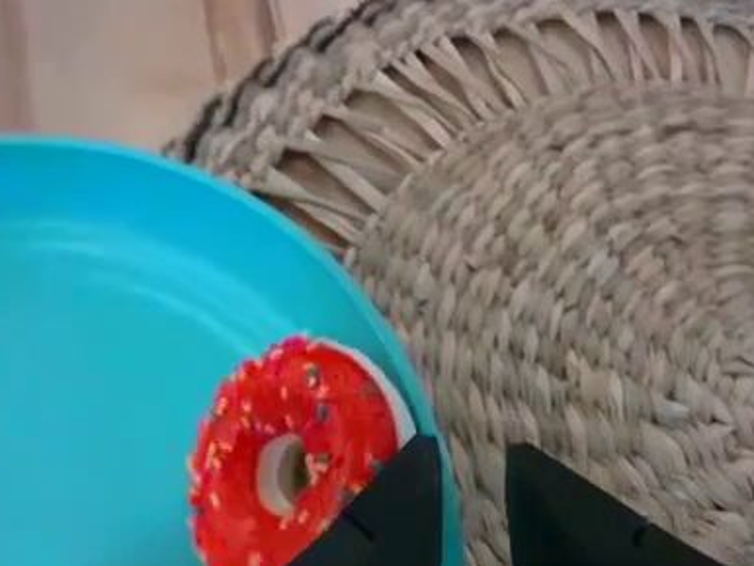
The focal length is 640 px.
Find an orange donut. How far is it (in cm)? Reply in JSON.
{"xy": [305, 428], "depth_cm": 11.9}
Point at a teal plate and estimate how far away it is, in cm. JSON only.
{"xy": [45, 282], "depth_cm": 15.3}
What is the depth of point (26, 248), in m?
0.154
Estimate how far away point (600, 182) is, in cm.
19.3
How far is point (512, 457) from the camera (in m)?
0.100
